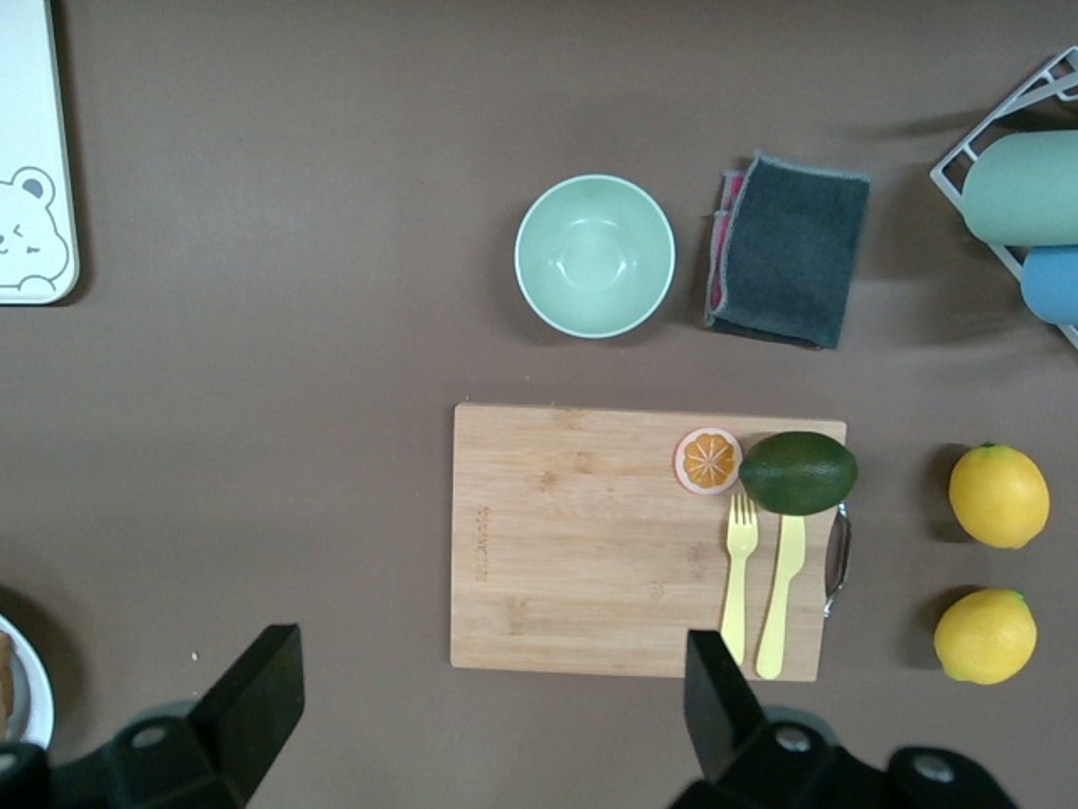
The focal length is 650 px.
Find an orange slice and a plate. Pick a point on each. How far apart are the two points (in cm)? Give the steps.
Orange slice: at (709, 454), depth ≈ 54.9 cm
Plate: at (31, 720), depth ≈ 57.6 cm
Offset across the image ≈ 64.3 cm
Depth offset = 57.6 − 54.9 = 2.7 cm
Straight-line distance = √(offset across the image² + depth offset²) = √(64.3² + 2.7²) = 64.4 cm
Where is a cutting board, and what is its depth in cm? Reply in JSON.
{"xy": [590, 560], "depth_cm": 56.8}
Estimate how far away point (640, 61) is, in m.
0.523
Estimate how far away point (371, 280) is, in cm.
55.1
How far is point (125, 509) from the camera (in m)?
0.583
